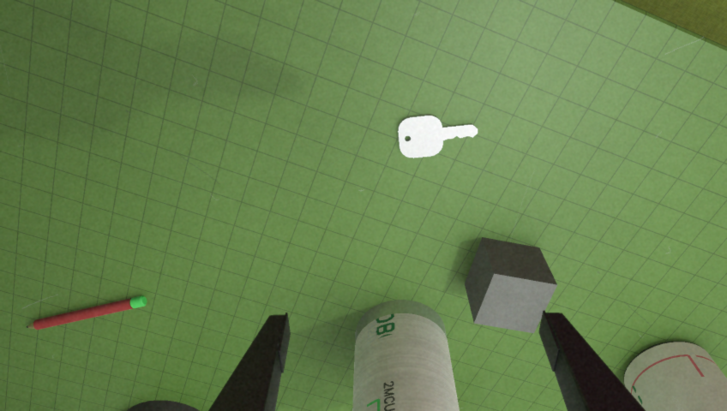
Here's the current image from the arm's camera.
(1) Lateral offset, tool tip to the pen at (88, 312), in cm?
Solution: 22.1 to the left
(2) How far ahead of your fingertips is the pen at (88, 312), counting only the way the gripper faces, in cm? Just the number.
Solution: 17.1
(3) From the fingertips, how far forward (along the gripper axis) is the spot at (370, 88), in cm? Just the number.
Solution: 18.6
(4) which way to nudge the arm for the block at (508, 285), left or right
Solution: right
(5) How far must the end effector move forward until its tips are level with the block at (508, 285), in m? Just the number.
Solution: 0.140
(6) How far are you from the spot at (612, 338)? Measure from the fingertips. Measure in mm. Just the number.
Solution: 312
